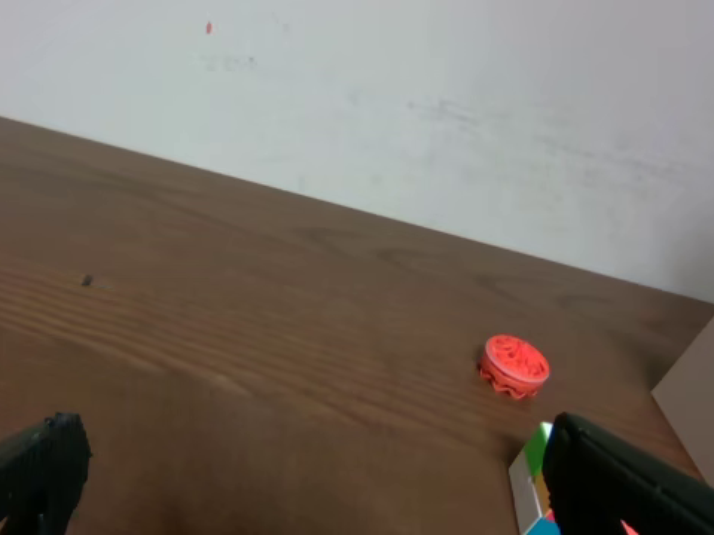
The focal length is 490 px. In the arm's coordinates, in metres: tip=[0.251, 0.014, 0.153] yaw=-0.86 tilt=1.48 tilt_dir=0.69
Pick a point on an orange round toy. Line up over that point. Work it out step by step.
Orange round toy: at (515, 366)
Spot straight below the gripper: below the picture
Offset right in the picture ≈ 0.199 m
Offset up in the picture ≈ 0.218 m
Picture right, in the arm's axes = (cos(yaw), sin(yaw)) = (cos(-0.86), sin(-0.86)) = (0.652, -0.758)
Picture up, in the arm's axes = (-sin(yaw), cos(yaw)) = (0.758, 0.652)
Move = offset right × picture right + offset up × picture up = 0.199 × (0.652, -0.758) + 0.218 × (0.758, 0.652) = (0.295, -0.009) m
Goal = tip + move = (0.251, 0.014) + (0.295, -0.009) = (0.546, 0.005) m
Distance to move = √(0.295² + (-0.009)²) = 0.295 m
Lined up before the move (within 0.02 m)? 0.295 ≥ 0.02, so no
